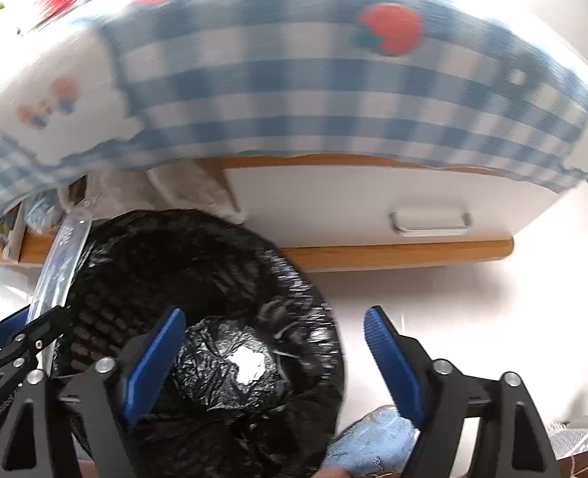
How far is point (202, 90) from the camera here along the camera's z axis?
0.294ft

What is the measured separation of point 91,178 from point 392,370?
1.281 feet

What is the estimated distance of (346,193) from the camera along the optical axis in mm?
228

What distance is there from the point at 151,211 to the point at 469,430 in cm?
66.3

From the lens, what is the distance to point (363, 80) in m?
0.089

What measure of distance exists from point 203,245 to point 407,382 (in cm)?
21.8

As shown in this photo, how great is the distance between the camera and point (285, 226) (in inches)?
10.94

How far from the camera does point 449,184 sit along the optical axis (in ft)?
0.702

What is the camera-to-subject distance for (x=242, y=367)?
404mm

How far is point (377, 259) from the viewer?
0.328 metres

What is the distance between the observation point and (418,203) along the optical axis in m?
0.246

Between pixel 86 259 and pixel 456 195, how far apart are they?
0.369 metres

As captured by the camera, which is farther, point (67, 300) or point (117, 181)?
point (117, 181)

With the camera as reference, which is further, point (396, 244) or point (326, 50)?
point (396, 244)

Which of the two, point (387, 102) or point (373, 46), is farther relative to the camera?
point (387, 102)

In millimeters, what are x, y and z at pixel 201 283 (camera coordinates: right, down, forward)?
(-116, 56, 325)

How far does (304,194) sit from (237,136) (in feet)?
0.378

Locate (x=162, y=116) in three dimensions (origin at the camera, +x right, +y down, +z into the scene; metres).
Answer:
(-0.056, -0.053, 0.099)

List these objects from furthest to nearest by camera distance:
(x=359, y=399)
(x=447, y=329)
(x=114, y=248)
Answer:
(x=447, y=329) > (x=359, y=399) > (x=114, y=248)

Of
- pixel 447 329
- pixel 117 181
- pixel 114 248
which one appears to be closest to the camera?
pixel 114 248

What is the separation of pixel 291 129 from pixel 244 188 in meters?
0.108

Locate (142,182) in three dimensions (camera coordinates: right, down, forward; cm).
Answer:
(-16.5, -6.3, 26.1)

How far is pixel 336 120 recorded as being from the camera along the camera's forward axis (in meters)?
0.110
